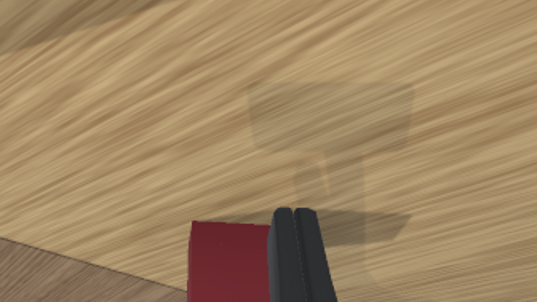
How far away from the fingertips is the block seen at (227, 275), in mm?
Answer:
191 millimetres
